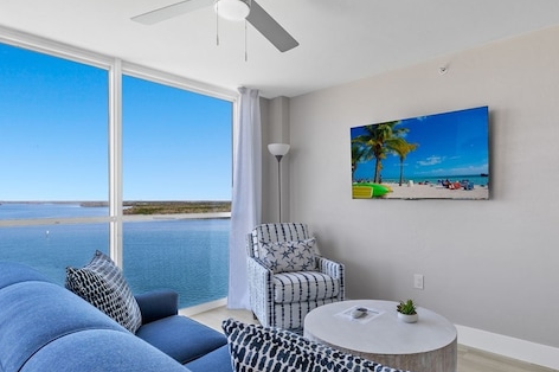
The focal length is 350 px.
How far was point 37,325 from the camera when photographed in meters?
0.77

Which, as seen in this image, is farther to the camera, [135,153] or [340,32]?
[135,153]

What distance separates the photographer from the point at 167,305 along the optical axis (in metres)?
2.13

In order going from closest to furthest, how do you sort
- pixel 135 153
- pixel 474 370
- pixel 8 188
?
pixel 474 370 < pixel 8 188 < pixel 135 153

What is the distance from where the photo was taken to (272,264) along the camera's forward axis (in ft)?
10.5

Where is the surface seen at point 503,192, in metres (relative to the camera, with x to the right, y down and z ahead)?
(1.73, 0.05, 2.60)

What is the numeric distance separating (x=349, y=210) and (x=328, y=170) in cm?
52

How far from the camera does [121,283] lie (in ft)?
6.03

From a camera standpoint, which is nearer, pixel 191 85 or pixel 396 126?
pixel 396 126

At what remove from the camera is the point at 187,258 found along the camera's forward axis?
3846mm

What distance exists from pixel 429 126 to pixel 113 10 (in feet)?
8.03

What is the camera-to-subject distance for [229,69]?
338 cm

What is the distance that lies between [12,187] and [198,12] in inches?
74.2

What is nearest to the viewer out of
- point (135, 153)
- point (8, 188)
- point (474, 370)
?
point (474, 370)

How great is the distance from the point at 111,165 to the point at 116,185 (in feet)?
0.59

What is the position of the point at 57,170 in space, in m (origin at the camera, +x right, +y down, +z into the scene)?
(-1.77, -0.12, 2.98)

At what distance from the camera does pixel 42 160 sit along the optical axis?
2.93 m

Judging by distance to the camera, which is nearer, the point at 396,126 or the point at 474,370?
the point at 474,370

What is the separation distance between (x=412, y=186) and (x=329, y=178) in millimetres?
990

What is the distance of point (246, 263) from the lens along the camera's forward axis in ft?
12.0

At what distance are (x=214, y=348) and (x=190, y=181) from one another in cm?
236

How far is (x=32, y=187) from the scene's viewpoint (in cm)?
285

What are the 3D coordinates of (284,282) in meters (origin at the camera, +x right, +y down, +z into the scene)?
(0.05, 0.81, 2.89)
